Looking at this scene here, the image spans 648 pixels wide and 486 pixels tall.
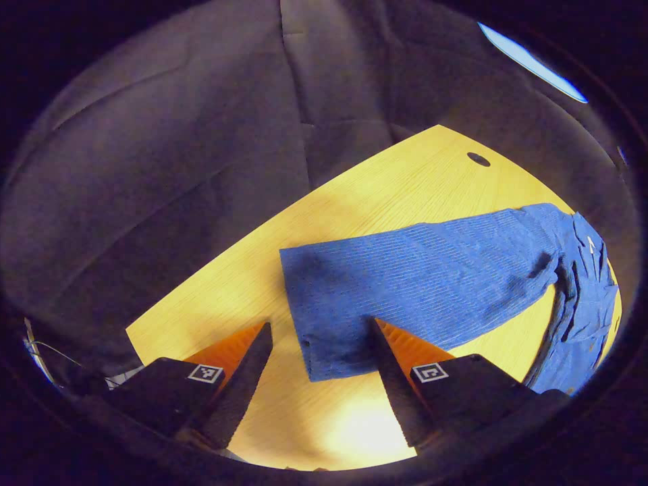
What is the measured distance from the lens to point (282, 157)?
482 mm

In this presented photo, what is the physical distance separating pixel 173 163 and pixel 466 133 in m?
0.676

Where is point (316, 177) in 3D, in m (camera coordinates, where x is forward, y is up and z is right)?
(0.580, 0.210, -0.021)

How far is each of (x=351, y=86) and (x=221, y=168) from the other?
41.0 cm

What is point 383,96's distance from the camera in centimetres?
46.5

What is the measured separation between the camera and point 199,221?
1.426ft

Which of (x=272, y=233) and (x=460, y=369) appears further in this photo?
(x=272, y=233)

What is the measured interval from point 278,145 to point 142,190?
12.77 inches

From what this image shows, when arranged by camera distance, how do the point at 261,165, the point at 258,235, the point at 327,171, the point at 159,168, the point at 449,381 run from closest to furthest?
the point at 449,381 < the point at 258,235 < the point at 159,168 < the point at 261,165 < the point at 327,171

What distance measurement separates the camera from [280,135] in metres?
0.440

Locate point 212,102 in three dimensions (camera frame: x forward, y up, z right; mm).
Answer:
(294, 312, -213)

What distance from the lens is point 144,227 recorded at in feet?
1.135

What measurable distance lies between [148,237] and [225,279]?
1.159ft

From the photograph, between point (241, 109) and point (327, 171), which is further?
point (327, 171)

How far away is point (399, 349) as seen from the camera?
10.0cm

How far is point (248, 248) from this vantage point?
0.202 metres

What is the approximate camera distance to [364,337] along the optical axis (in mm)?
143

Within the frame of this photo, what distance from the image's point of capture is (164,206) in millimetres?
358

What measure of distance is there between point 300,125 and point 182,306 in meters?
0.494

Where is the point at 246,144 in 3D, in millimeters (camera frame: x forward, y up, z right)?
(403, 245, -168)

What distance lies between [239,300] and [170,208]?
0.357 metres

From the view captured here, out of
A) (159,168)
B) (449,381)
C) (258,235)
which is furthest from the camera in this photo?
(159,168)

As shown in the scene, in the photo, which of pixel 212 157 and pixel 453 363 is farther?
pixel 212 157
